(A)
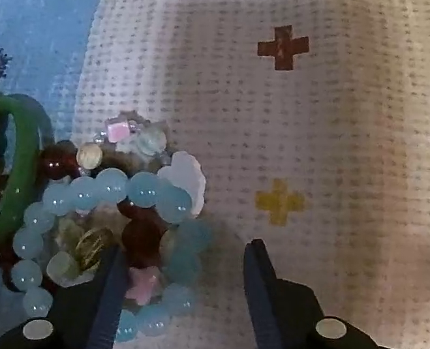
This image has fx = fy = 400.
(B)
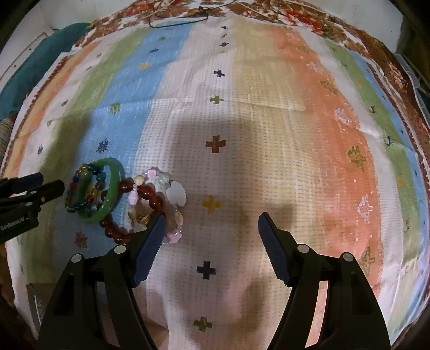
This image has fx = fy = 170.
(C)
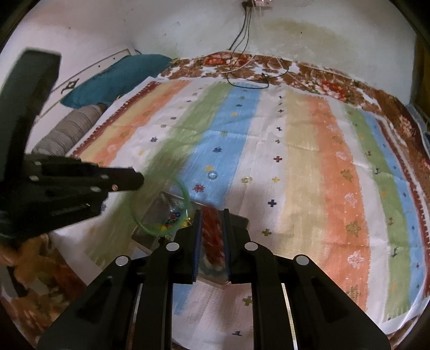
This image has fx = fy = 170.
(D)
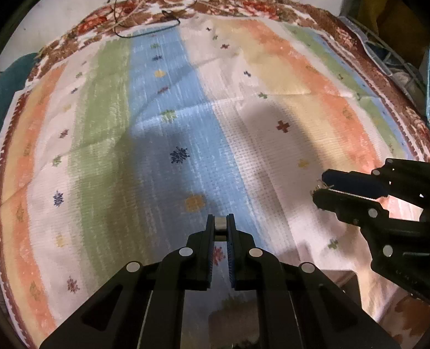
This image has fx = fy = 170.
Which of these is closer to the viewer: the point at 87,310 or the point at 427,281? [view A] point at 87,310
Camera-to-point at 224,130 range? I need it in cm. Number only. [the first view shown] 14.3
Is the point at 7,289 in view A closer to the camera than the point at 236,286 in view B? No
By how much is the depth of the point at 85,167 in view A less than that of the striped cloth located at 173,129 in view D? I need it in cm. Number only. 6.5
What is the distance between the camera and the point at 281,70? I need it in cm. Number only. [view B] 21.3
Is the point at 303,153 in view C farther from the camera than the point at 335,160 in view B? Yes
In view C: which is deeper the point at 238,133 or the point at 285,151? point at 238,133
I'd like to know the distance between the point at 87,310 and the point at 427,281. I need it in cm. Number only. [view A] 10.5
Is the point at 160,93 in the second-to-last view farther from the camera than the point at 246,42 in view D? Yes
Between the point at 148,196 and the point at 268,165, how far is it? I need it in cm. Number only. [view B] 11.7
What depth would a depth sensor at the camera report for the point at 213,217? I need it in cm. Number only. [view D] 11.7
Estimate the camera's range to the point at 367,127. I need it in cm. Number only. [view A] 13.3
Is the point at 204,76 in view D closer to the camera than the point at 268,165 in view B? No
